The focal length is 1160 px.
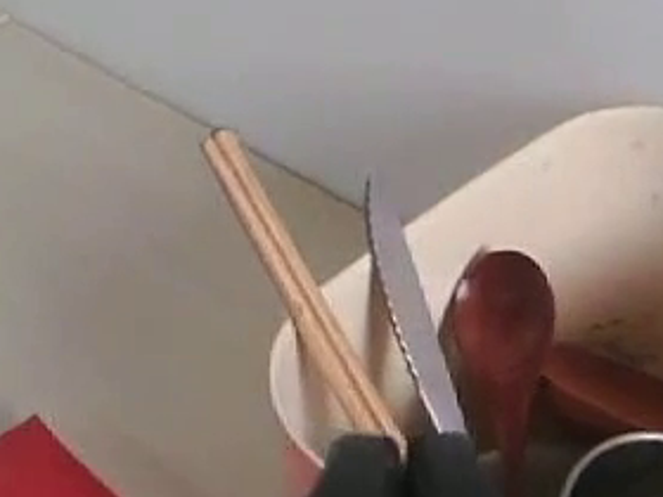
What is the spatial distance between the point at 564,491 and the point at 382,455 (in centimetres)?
29.4

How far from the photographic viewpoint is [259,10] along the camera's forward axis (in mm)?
647

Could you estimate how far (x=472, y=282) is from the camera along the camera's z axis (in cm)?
45.0

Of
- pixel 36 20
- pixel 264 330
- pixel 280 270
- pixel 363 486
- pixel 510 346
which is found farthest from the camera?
pixel 36 20

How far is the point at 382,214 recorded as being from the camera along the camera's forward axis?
423 millimetres

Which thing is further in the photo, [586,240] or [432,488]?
[586,240]

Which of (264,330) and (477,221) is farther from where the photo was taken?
(264,330)

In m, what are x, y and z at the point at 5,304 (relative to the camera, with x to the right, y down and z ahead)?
(-0.167, 0.028, 0.614)

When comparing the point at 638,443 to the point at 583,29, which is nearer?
the point at 638,443

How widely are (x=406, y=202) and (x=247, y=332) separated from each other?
11.5cm

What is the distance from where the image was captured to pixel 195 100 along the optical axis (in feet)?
2.418

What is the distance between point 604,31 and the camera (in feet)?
1.613

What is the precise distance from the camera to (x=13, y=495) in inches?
19.32

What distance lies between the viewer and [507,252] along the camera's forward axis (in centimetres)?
45.4

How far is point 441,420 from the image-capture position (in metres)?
0.417

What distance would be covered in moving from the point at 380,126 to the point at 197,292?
0.131 m

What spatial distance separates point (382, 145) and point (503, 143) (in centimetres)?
8.6

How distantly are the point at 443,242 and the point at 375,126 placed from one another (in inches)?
7.98

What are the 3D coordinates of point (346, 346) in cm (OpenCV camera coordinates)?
(0.5, 3.3, 38.9)

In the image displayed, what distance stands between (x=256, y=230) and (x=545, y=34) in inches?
7.99

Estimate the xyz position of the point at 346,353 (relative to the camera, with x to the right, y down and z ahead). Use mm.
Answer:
(5, 35, 388)

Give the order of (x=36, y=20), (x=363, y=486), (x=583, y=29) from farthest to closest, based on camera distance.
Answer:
(x=36, y=20) → (x=583, y=29) → (x=363, y=486)

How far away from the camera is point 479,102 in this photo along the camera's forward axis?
1.853ft
